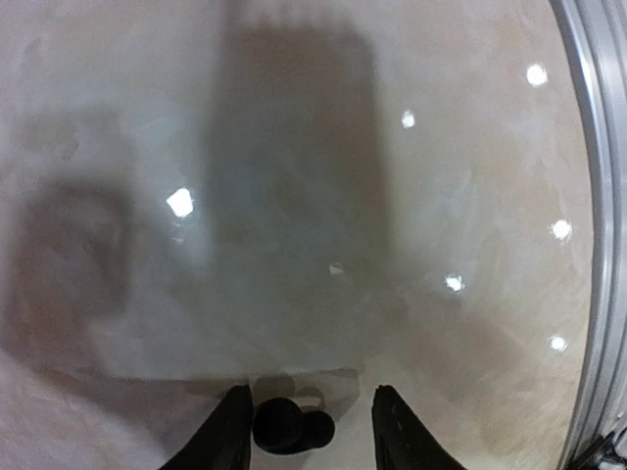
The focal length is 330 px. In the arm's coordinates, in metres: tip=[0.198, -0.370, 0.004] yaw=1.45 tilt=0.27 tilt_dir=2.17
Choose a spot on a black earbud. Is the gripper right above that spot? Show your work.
Black earbud: at (280, 426)
Spot straight below the gripper: (307, 388)
Offset right in the picture ≈ -0.010 m
Offset up in the picture ≈ -0.007 m
Picture right, in the arm's axes = (cos(yaw), sin(yaw)) = (cos(1.45), sin(1.45)) = (0.121, 0.993)
Picture up, in the arm's axes = (-sin(yaw), cos(yaw)) = (-0.993, 0.121)
Move = offset right * picture right + offset up * picture up = -0.010 * (0.121, 0.993) + (-0.007) * (-0.993, 0.121) = (0.006, -0.011) m
Goal = tip + move = (0.198, -0.370) + (0.006, -0.011) = (0.204, -0.381) m
Distance to move = sqrt(0.006^2 + (-0.011)^2) = 0.013 m
Lined up (within 0.02 m)? 0.013 < 0.02, so yes
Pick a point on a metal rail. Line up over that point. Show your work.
Metal rail: at (600, 196)
Spot straight below the gripper: (307, 388)
Offset right in the picture ≈ 0.134 m
Offset up in the picture ≈ 0.063 m
Picture right, in the arm's axes = (cos(yaw), sin(yaw)) = (cos(1.45), sin(1.45)) = (0.121, 0.993)
Picture up, in the arm's axes = (-sin(yaw), cos(yaw)) = (-0.993, 0.121)
Move = offset right * picture right + offset up * picture up = 0.134 * (0.121, 0.993) + 0.063 * (-0.993, 0.121) = (-0.046, 0.141) m
Goal = tip + move = (0.198, -0.370) + (-0.046, 0.141) = (0.152, -0.229) m
Distance to move = sqrt((-0.046)^2 + 0.141^2) = 0.148 m
Lined up to begin with (within 0.02 m)? 0.148 >= 0.02, so no
